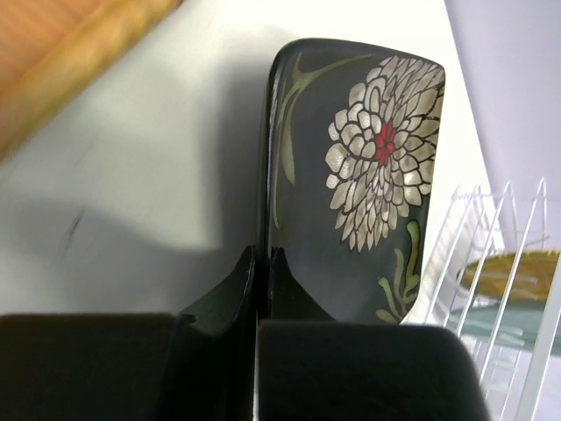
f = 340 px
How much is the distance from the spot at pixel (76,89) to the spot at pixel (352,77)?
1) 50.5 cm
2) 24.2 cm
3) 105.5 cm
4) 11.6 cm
4
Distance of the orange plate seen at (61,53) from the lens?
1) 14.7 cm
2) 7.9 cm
2
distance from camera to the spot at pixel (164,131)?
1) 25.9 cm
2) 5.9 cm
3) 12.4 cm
3
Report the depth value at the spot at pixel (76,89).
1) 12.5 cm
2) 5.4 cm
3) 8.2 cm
3
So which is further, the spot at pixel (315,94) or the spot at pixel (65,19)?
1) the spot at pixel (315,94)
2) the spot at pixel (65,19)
1
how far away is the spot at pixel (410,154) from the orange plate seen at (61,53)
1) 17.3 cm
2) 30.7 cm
1
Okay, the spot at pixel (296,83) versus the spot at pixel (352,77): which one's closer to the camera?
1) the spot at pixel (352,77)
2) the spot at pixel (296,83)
2
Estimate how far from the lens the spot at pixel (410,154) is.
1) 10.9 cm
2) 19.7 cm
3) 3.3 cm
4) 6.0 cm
2
